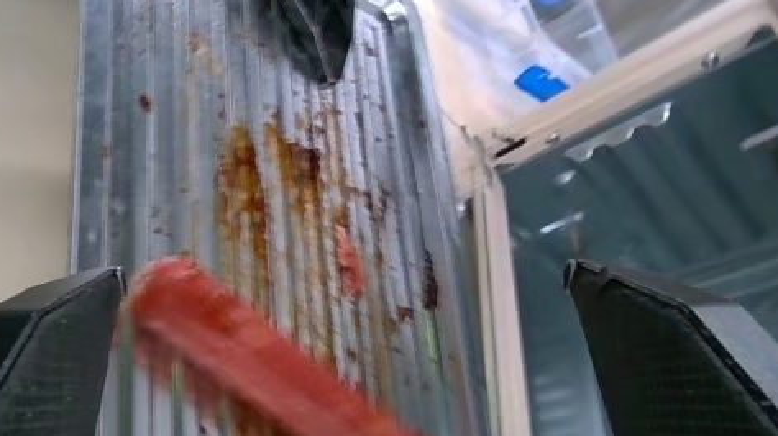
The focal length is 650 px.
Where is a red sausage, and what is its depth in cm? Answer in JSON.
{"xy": [178, 305], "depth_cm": 14.5}
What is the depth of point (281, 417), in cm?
16.1
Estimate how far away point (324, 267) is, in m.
0.194
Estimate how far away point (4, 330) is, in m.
0.070
